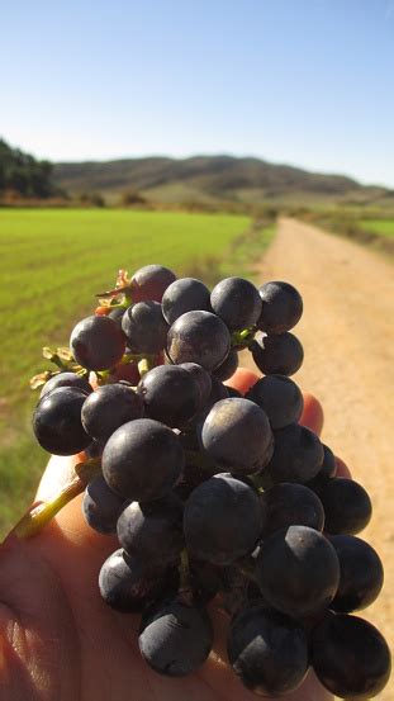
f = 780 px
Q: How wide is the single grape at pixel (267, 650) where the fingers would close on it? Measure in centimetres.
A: Somewhere near 1.6 cm.
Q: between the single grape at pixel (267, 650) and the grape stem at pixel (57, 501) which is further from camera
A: I'd go with the grape stem.
